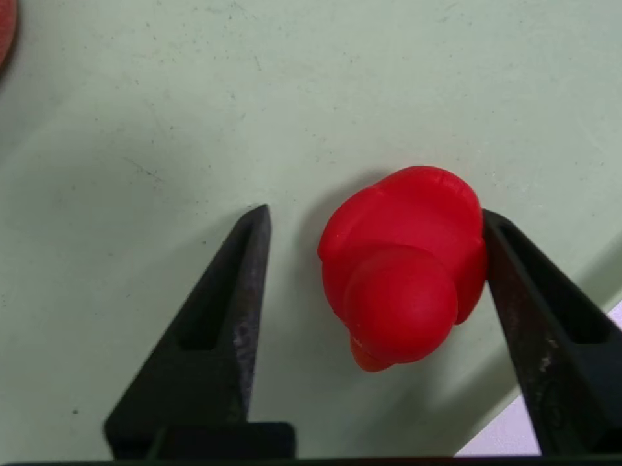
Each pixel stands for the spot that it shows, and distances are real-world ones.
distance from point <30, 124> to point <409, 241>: 118 millimetres
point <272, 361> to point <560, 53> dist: 130 millimetres
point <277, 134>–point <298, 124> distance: 7 millimetres
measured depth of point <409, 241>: 109 millimetres
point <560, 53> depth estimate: 122 millimetres
